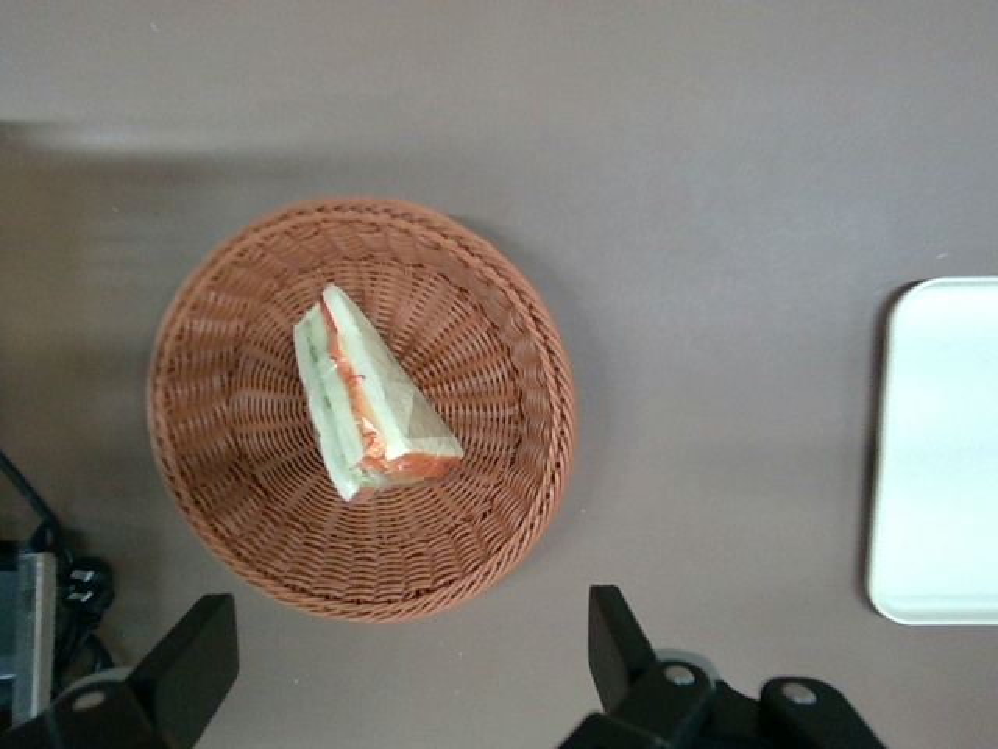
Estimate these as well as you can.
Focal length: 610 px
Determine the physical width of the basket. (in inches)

I'd put it at 11.4 inches.

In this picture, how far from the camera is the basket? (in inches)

Close to 17.5 inches.

